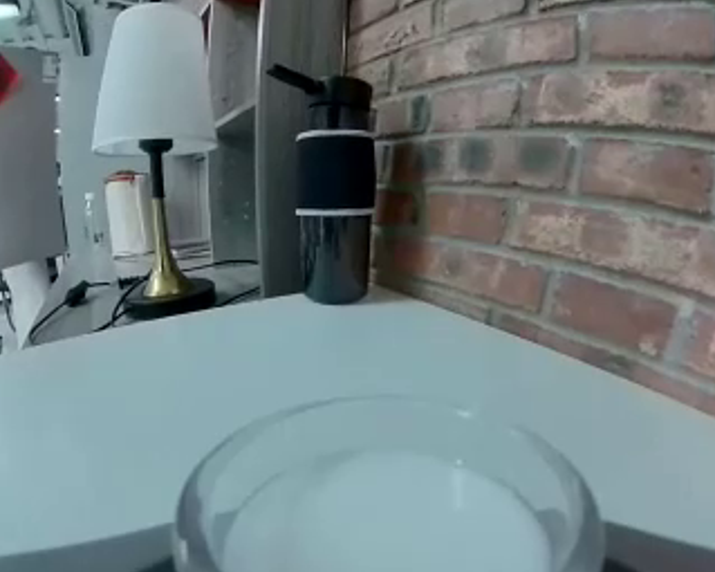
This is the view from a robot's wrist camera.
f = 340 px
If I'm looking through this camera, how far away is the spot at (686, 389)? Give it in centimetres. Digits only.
18.8
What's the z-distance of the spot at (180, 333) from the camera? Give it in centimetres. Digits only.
30.9
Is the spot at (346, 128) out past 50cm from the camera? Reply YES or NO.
NO.
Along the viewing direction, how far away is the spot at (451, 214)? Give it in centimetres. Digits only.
37.1
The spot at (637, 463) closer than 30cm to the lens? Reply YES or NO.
YES.
